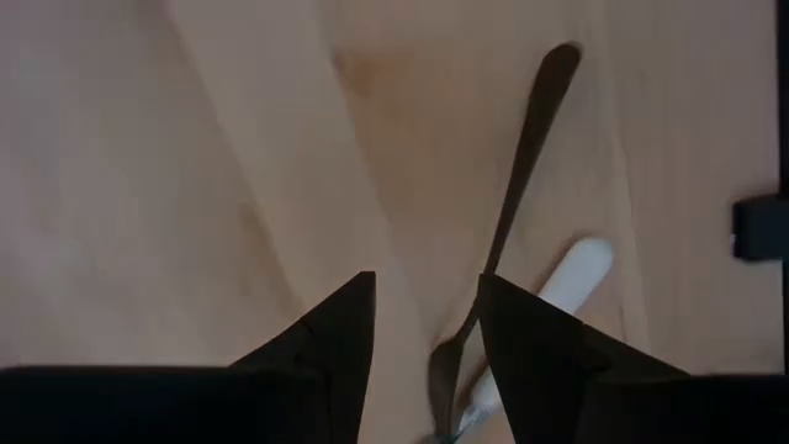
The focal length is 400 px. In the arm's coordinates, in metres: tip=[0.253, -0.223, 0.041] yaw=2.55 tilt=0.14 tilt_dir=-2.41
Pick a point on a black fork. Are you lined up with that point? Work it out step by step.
Black fork: pixel (512, 196)
Going straight down, the gripper lands at: (418, 245)
Error right in the image ≈ 0.036 m
Error up in the image ≈ 0.020 m
Image right, in the arm's axes = (cos(yaw), sin(yaw)) = (cos(2.55), sin(2.55)) = (-0.830, 0.558)
Image up, in the arm's axes = (-sin(yaw), cos(yaw)) = (-0.558, -0.830)
Move = error right * image right + error up * image up = 0.036 * (-0.830, 0.558) + 0.020 * (-0.558, -0.830) = (-0.041, 0.003) m
Target = tip + move = (0.253, -0.223) + (-0.041, 0.003) = (0.212, -0.220) m
Distance to move = sqrt((-0.041)^2 + 0.003^2) = 0.041 m
Lined up (within 0.02 m)? 0.041 >= 0.02, so no
